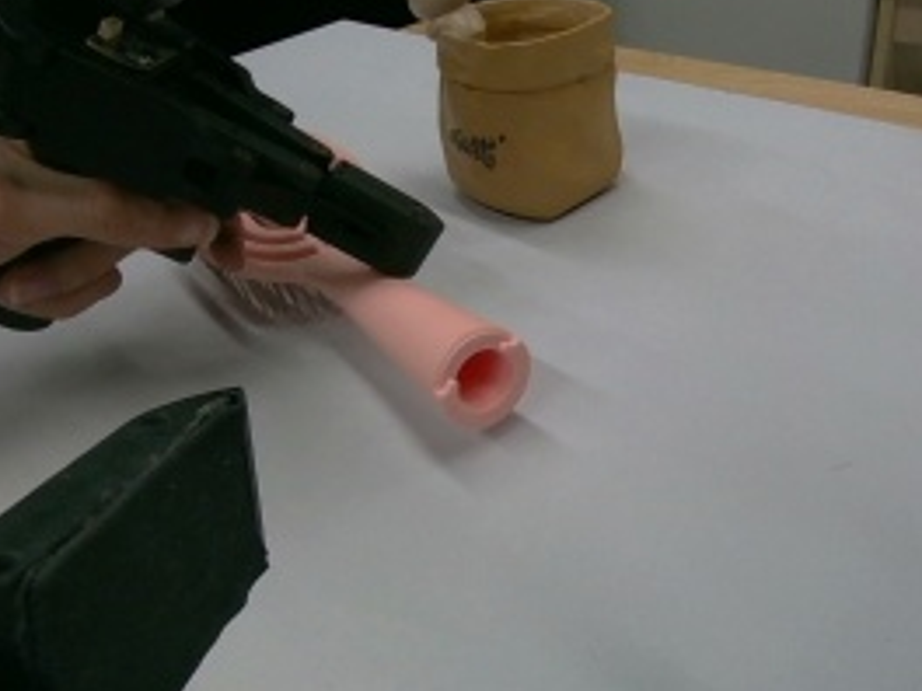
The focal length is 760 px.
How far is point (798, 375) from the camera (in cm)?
23.9
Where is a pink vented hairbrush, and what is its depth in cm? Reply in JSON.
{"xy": [452, 350], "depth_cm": 21.8}
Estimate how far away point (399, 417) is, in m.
0.243
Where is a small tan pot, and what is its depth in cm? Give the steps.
Pixel: (529, 127)
Opposite edges: (440, 110), (611, 103)
Apparent span = sqrt((611 - 440)^2 + (110 - 103)^2) = 171 px
Actual span: about 7.4 cm
Depth = focal length * actual span / apparent span = 760 * 7.4 / 171 = 32.9 cm
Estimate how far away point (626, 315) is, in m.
0.274
